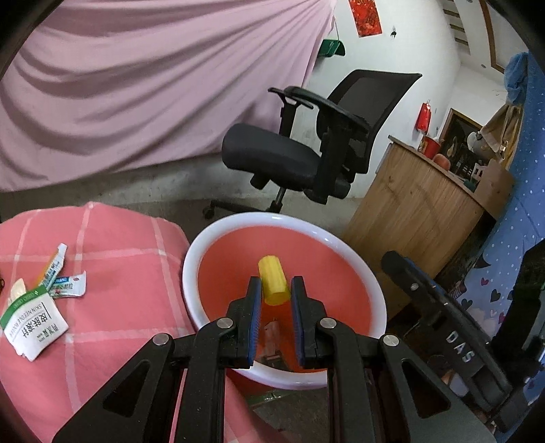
Prompt: What is the depth value of pixel (397,311)?
Response: Close to 24.4 in.

Prompt: Given 2.7 in, is the yellow cap-like cylinder at (272,283) nearer the camera than that?
Response: Nope.

Prompt: Give me the range from the camera to the pink checked cloth at (119,273).
Response: Estimated at 6.4 in.

